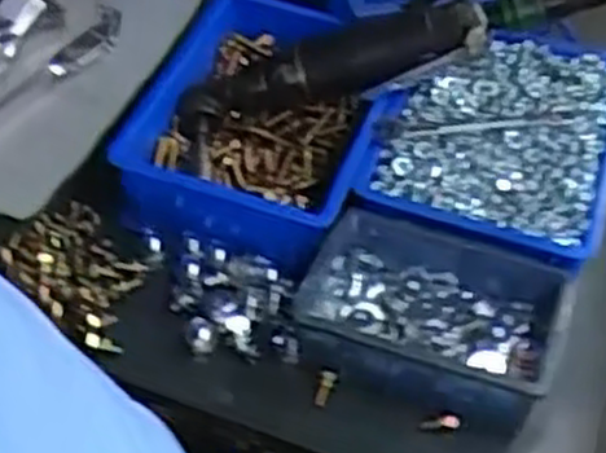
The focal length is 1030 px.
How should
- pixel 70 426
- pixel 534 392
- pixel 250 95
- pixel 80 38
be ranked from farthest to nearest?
1. pixel 80 38
2. pixel 250 95
3. pixel 534 392
4. pixel 70 426

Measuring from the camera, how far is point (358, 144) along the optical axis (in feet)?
2.137

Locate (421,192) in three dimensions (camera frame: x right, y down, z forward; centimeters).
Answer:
(7.3, -2.1, 63.5)

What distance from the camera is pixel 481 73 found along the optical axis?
2.285ft

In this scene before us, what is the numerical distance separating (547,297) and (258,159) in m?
0.211

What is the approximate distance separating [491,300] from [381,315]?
69 mm

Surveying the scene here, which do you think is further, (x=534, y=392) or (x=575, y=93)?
(x=575, y=93)

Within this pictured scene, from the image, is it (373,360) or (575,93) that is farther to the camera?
(575,93)

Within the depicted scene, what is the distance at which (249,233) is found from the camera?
65.4 centimetres

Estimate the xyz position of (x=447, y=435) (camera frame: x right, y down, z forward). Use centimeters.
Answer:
(8.1, 11.8, 58.5)

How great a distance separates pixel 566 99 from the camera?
2.273ft

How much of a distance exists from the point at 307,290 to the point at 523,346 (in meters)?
0.128

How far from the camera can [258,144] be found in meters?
0.702

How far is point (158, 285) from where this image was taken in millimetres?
637

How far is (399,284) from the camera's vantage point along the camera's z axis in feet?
2.079

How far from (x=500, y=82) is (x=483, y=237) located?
138 millimetres

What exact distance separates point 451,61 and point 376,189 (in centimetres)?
10.8

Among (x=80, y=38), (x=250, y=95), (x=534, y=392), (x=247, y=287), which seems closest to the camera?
(x=534, y=392)

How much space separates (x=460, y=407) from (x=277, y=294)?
0.128 meters

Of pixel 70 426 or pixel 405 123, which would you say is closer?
pixel 70 426

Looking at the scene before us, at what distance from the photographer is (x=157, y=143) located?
0.685 m

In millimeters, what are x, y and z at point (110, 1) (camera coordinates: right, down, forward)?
(-153, -179, 809)

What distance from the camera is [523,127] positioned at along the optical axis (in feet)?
2.214
